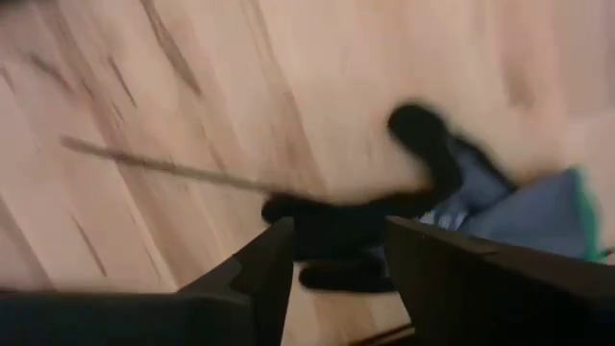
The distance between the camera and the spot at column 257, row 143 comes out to 9 in.
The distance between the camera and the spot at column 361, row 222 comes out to 8 in.
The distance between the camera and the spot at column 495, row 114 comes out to 8 in.
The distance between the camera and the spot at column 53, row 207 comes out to 9 in.
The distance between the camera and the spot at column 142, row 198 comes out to 9 in.
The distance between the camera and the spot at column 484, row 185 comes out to 8 in.
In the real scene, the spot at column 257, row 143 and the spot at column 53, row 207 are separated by 6 in, point to point.
